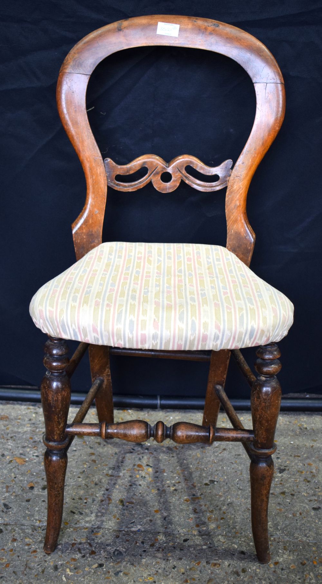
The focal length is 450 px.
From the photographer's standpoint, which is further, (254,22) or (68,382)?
(254,22)

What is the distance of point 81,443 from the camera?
1250mm

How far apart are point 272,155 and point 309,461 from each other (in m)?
0.82

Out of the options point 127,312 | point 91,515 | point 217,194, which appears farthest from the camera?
point 217,194

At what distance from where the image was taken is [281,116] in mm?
976

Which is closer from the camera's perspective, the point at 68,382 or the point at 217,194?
the point at 68,382

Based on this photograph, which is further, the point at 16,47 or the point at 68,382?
the point at 16,47

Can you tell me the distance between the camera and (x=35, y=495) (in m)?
1.05

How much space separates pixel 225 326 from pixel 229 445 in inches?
25.5

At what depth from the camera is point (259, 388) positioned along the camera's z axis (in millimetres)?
808

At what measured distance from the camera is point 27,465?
115 cm

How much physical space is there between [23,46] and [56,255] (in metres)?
0.54

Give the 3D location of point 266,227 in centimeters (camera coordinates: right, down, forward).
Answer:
(30, -18, 125)

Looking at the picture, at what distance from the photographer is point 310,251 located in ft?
4.22

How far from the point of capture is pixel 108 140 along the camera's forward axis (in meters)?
1.16

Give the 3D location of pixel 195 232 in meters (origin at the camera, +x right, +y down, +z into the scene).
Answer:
(0.10, -0.17, 1.25)

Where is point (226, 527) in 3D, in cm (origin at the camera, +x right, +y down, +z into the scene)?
(14, 52, 99)

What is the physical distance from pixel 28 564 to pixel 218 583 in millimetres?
372

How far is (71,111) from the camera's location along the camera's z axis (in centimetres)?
97

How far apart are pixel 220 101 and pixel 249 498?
98cm

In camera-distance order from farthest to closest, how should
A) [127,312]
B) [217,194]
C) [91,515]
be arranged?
[217,194] > [91,515] > [127,312]

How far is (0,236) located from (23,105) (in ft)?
1.20

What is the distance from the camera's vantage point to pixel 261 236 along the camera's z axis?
1261 mm
